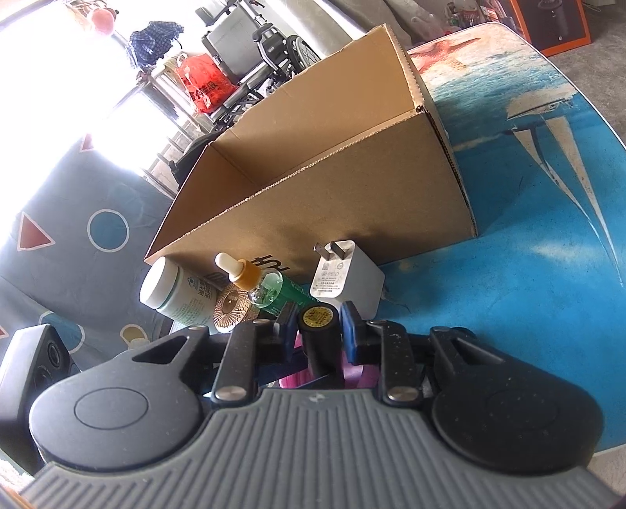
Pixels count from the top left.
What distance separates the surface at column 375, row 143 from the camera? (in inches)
approximately 5.5 in
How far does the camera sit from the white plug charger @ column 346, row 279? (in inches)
approximately 7.3 in
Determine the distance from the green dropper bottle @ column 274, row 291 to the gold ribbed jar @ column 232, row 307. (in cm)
approximately 5.9 cm
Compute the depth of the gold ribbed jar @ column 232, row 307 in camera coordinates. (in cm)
approximately 25.2 cm
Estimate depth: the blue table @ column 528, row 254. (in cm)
approximately 15.7 cm
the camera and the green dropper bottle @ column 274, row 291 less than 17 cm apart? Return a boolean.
false
